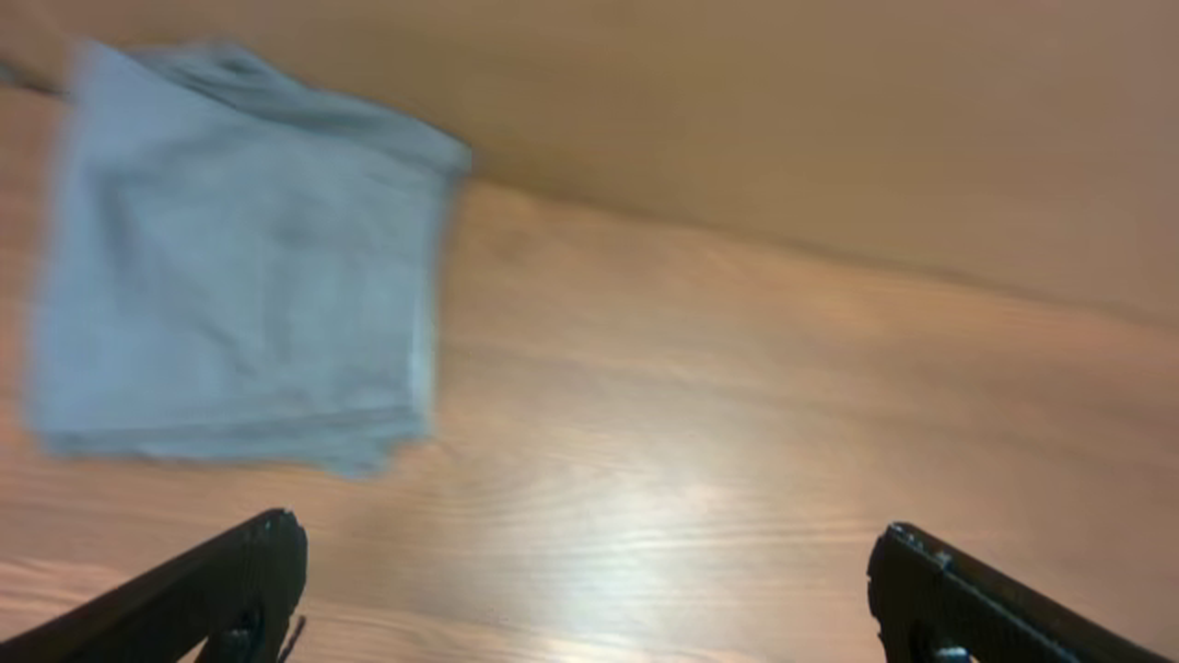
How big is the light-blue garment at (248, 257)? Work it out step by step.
True size ≈ 29.3 cm
Edge pixels: (217, 459), (278, 72)
Size in the image = sqrt((278 - 217)^2 + (459 - 72)^2) = 392 px
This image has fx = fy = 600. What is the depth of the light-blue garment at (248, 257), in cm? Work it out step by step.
Depth = focal length * true size / size in the image = 600 * 29.3 / 392 = 44.8 cm
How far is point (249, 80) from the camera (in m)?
0.447
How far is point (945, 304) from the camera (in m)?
0.606
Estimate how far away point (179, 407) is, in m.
0.397
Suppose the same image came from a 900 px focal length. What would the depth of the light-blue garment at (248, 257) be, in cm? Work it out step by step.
Depth = focal length * true size / size in the image = 900 * 29.3 / 392 = 67.3 cm
